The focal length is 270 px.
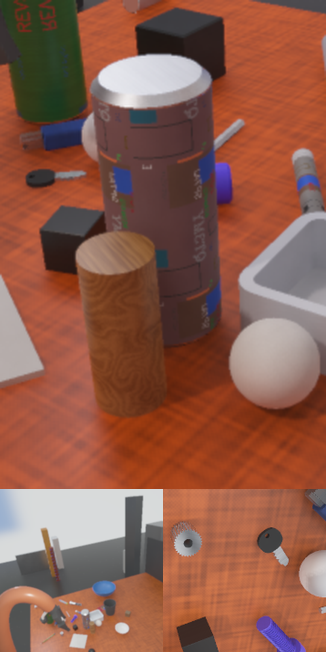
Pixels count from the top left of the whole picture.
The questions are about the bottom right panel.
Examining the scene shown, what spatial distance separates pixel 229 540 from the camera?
0.703ft

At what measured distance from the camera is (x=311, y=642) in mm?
307

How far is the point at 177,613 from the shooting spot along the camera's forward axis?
8.91 inches

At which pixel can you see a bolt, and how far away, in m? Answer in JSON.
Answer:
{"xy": [281, 642], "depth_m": 0.260}

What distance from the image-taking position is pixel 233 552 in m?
0.220

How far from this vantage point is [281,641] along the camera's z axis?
0.260 m

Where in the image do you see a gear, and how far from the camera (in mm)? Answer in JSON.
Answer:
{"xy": [183, 533], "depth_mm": 176}

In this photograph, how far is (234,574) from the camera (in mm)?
230

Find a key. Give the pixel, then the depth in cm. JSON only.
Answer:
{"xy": [272, 544], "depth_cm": 22.7}

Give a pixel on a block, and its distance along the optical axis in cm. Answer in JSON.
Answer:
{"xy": [197, 643], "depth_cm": 21.4}
